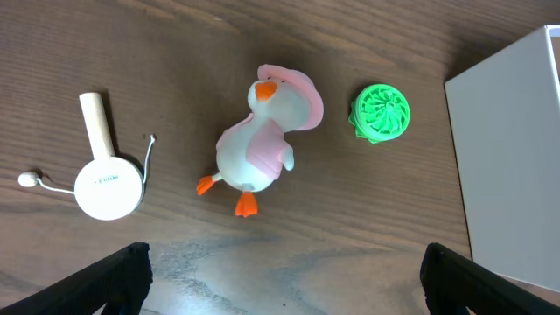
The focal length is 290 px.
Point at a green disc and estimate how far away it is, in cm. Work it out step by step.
Position in the image: (380, 115)
Opposite edges: (366, 87), (391, 138)
Apparent size = √((391 - 366)² + (138 - 87)²) = 57 px
Actual size ≈ 5.1 cm
Distance from the camera = focal length × actual size / apparent size = 290 × 5.1 / 57 = 25.9 cm
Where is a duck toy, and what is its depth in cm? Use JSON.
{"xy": [254, 154], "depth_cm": 20.6}
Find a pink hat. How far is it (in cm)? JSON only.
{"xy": [269, 70], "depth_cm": 22.5}
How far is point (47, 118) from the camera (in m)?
0.234
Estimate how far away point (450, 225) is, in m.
0.274
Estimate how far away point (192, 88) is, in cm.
25.6
